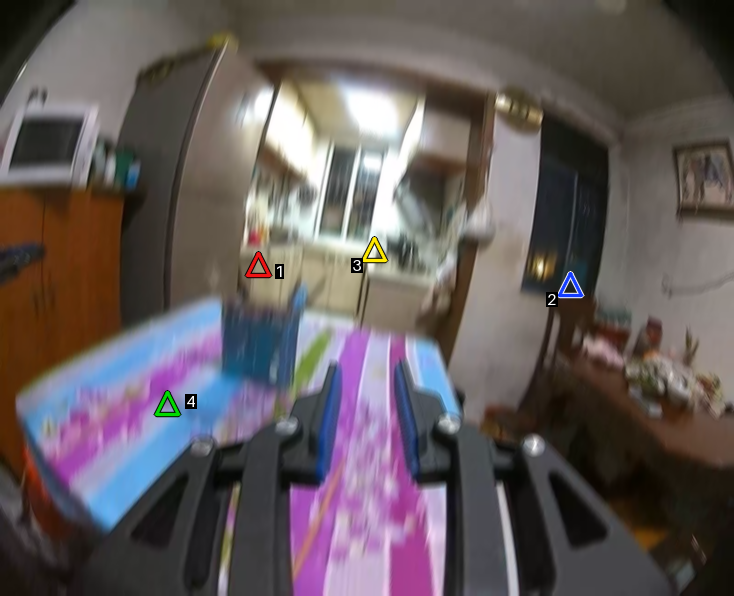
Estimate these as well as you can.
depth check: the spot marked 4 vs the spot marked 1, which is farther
the spot marked 1
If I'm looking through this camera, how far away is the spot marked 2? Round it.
1.7 metres
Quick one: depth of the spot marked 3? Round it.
3.6 metres
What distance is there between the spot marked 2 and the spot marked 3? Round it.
2.5 metres
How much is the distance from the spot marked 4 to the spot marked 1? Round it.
1.7 metres
